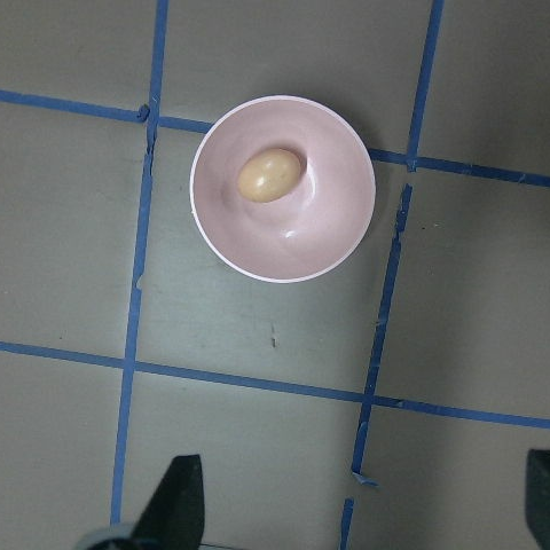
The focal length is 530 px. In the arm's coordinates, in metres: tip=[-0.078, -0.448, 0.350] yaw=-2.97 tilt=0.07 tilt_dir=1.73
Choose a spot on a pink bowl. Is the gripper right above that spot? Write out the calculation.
Pink bowl: at (289, 240)
Spot straight below the gripper: (332, 270)
Gap right in the picture ≈ -0.040 m
Gap up in the picture ≈ 0.031 m
Picture right, in the arm's axes = (cos(yaw), sin(yaw)) = (cos(-2.97), sin(-2.97)) = (-0.985, -0.171)
Picture up, in the arm's axes = (-sin(yaw), cos(yaw)) = (0.171, -0.985)
Move = gap right * picture right + gap up * picture up = -0.040 * (-0.985, -0.171) + 0.031 * (0.171, -0.985) = (0.045, -0.024) m
Goal = tip + move = (-0.078, -0.448) + (0.045, -0.024) = (-0.033, -0.472) m
Length of the move = sqrt(0.045^2 + (-0.024)^2) = 0.051 m
Lined up (within 0.02 m)? 0.051 >= 0.02, so no
